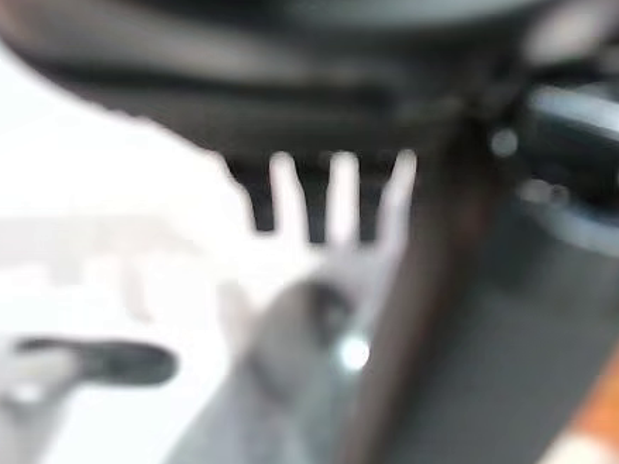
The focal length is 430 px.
**Between the point at x=289, y=375 and the point at x=381, y=150, what's closest to the camera? Answer in a sentence.**
In this photo, of the point at x=289, y=375 and the point at x=381, y=150, the one closer to the camera is the point at x=381, y=150.

**I'd like the distance from the camera to the point at x=399, y=327. Roughly is fine. Answer in a sentence.**
The camera's distance to the point at x=399, y=327 comes out to 6 cm.

**Tell me how far into the scene the point at x=141, y=452 sits, measured from the camera. Roughly is fine. Answer in a sentence.**
The point at x=141, y=452 is at a depth of 26 cm.

**Seen from the camera, which is farther off, the point at x=241, y=154 or the point at x=217, y=449? Answer in a sentence.**
Ranking the point at x=241, y=154 and the point at x=217, y=449 by depth, the farther comes out as the point at x=217, y=449.

**Please tell me the depth of the point at x=516, y=443 as seen from the camera. Roughly is fine. Answer in a sentence.**
The depth at the point at x=516, y=443 is 6 cm.

**How far is the point at x=241, y=154 located from the point at x=217, y=449? Roughly is fine. Answer in a sentence.**
Measured in 3D, the distance from the point at x=241, y=154 to the point at x=217, y=449 is 18 cm.

